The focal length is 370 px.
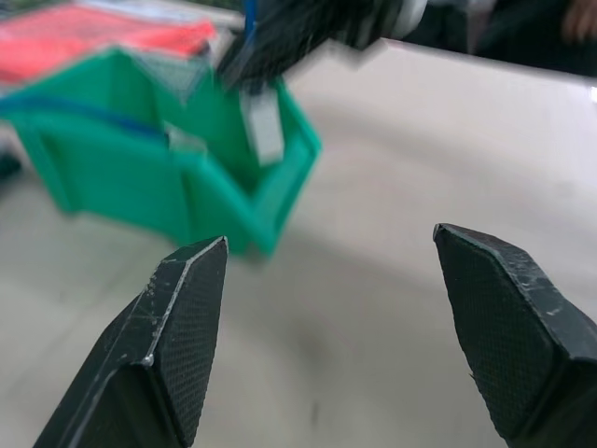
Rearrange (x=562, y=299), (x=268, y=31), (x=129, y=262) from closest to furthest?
1. (x=562, y=299)
2. (x=268, y=31)
3. (x=129, y=262)

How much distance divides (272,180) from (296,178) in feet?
0.08

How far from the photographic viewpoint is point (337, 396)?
6.75 inches

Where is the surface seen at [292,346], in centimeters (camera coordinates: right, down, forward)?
(-0.3, 6.2, 18.8)

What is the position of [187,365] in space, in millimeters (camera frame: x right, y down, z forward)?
(-21, 26, 68)

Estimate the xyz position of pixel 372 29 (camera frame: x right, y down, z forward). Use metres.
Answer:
(0.037, -0.100, 0.185)

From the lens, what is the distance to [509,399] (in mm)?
67

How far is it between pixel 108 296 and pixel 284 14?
175 millimetres

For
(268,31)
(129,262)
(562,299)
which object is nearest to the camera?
(562,299)

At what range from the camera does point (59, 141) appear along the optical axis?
0.651 ft

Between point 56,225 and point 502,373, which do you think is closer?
point 502,373

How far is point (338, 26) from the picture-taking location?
0.594 ft

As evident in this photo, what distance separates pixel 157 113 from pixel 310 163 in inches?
4.79

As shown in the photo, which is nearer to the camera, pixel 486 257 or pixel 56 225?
pixel 486 257

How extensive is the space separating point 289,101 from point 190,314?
0.18m

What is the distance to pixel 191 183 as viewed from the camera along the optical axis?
0.603 feet

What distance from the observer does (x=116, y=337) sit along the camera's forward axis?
0.06m

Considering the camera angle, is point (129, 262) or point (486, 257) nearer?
point (486, 257)

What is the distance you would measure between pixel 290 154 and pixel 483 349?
0.612ft

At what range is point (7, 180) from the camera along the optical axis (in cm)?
26.7

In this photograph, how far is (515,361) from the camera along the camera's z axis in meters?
0.07

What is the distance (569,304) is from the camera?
0.203ft
